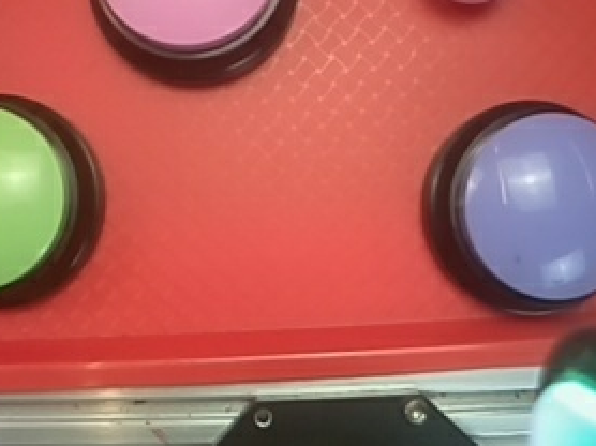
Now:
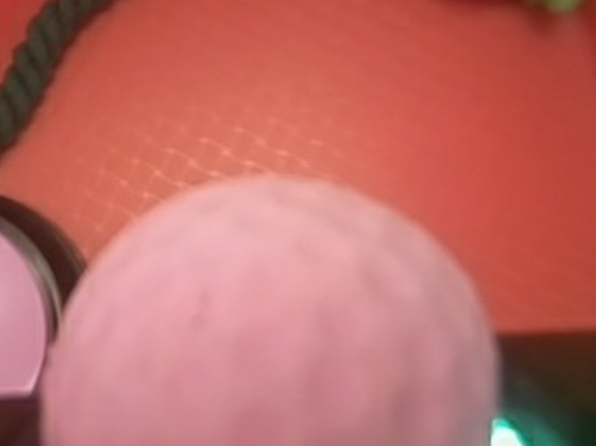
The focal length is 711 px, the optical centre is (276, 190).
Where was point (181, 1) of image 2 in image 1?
out of view
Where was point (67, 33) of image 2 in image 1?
out of view
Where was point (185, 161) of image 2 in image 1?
out of view
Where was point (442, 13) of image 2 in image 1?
out of view
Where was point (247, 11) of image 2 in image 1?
out of view
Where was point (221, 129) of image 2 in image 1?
out of view
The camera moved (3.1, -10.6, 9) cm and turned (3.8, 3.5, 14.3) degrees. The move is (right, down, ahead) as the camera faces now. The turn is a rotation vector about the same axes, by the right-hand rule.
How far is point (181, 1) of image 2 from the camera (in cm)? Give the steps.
Same point in image 1: out of view, so can't triangulate
Estimated depth: about 26.3 cm
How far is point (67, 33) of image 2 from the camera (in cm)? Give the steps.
Same point in image 1: out of view, so can't triangulate
Estimated depth: about 25.4 cm
